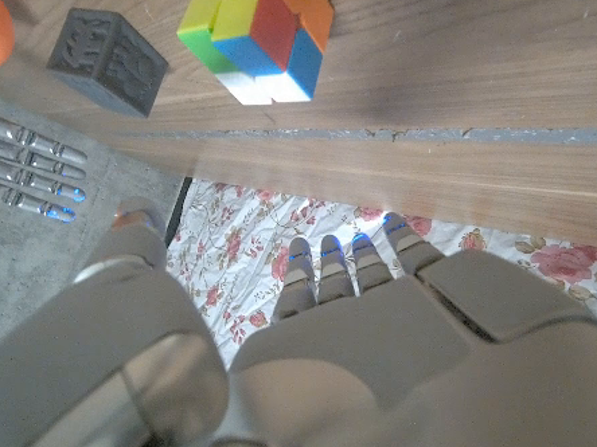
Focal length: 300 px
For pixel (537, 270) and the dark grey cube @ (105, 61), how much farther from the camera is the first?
Around 128 mm deeper.
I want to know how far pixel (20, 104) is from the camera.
Around 728 mm.
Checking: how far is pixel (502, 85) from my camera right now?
169 mm.
